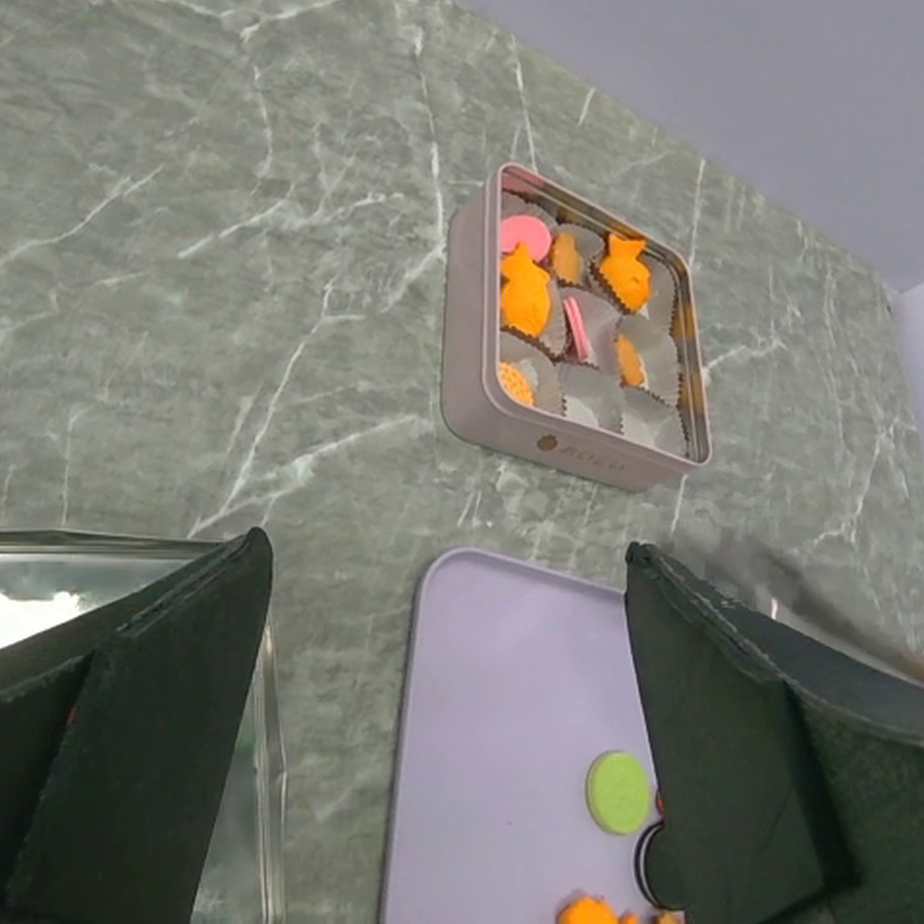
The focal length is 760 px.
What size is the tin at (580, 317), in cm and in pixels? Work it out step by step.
True size ≈ 19.7 cm
Edges: (572, 474), (587, 200)
Size in pixels = √((587 − 572)² + (474 − 200)²) = 274 px
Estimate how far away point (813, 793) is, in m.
0.07
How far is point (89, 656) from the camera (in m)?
0.09
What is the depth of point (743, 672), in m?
0.09
